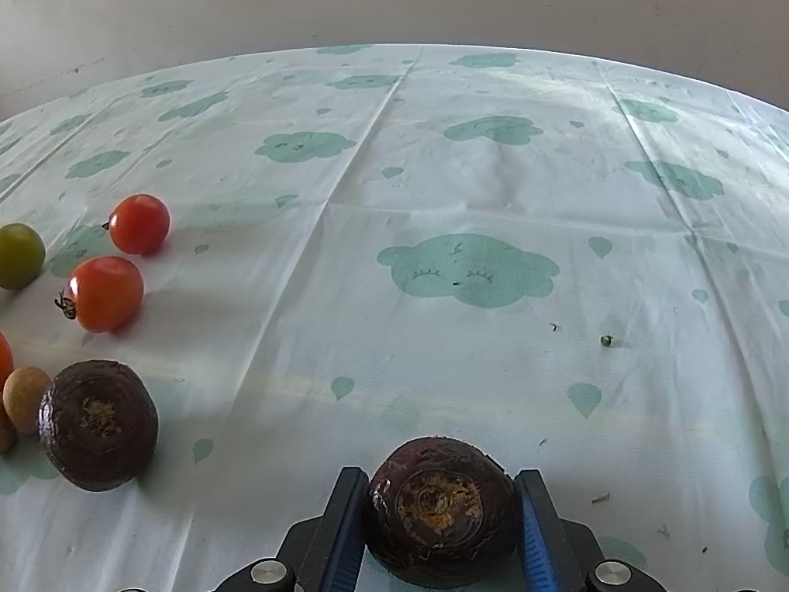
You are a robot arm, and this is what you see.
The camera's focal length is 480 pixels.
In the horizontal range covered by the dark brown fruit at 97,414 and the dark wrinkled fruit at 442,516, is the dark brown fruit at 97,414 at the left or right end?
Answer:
left
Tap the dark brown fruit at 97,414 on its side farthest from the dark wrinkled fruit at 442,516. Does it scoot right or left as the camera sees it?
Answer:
right
